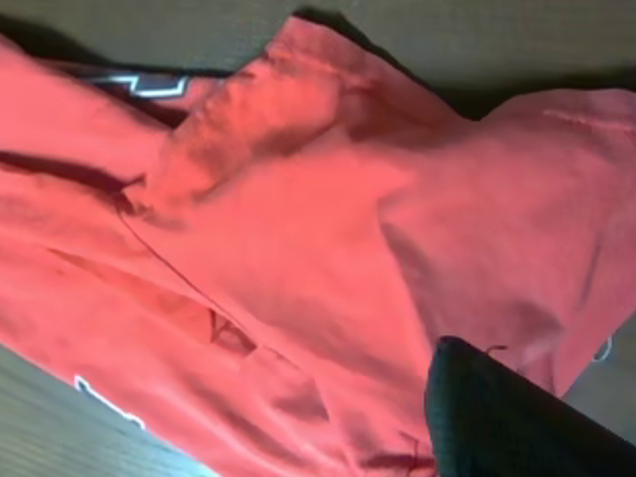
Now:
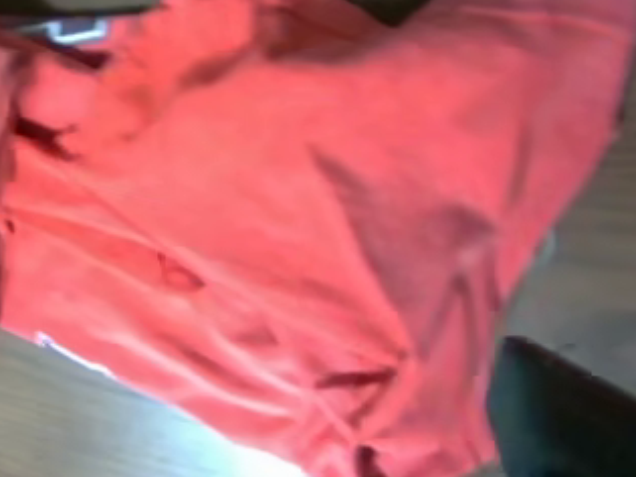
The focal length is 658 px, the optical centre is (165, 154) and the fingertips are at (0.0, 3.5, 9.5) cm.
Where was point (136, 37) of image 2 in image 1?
[216, 101]
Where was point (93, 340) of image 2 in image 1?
[131, 390]
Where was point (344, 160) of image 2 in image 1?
[417, 243]
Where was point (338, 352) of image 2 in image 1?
[389, 432]
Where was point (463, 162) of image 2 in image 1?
[536, 260]
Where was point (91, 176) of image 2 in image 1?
[152, 230]
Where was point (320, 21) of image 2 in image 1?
[399, 106]
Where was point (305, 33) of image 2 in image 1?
[386, 116]
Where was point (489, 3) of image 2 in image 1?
[573, 109]
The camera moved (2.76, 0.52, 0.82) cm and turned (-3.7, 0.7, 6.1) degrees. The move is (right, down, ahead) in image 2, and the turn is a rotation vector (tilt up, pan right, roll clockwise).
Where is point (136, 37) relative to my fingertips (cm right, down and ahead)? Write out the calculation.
In image 1: (216, 101)
Lens distortion: small
Corrected for the turn = (216, 101) rotated by (3.7, -0.7, -6.1) degrees = (200, 53)
Parallax in x = 200 - 136 = 64 px
Pixels from centre = 200 - 165 = 35 px
Depth = (focal length × move right - pixels from centre × move ahead) / parallax = (658 × 2.76 - 35 × 0.82) / 64 = (1816.08 - 28.7) / 64 = 1787.38 / 64 = 27.9 cm
Right of the camera = (x - centre x) × depth / focal length = (136 - 165) × 27.9 / 658 = -1.2 cm
Down from the camera = (y - centre y) × depth / focal length = (37 - 154) × 27.9 / 658 = -5.0 cm
From the fingertips = (right, down, depth) - fingertips = (-1.2, -5.0, 27.9) - (0.0, 3.5, 9.5) = (-1.2, -8.5, 18.4) cm
Between the fingers? no
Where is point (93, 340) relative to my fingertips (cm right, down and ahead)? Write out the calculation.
In image 1: (131, 390)
Lens distortion: small
Corrected for the turn = (131, 390) rotated by (3.7, -0.7, -6.1) degrees = (146, 346)
Parallax in x = 146 - 93 = 53 px
Pixels from centre = 146 - 165 = -19 px
Depth = (focal length × move right - pixels from centre × move ahead) / parallax = (658 × 2.76 - (-19) × 0.82) / 53 = (1816.08 - (-15.58)) / 53 = 1831.66 / 53 = 34.6 cm
Right of the camera = (x - centre x) × depth / focal length = (93 - 165) × 34.6 / 658 = -3.8 cm
Down from the camera = (y - centre y) × depth / focal length = (340 - 154) × 34.6 / 658 = 9.8 cm
From the fingertips = (right, down, depth) - fingertips = (-3.8, 9.8, 34.6) - (0.0, 3.5, 9.5) = (-3.8, 6.3, 25.1) cm
Between the fingers? no
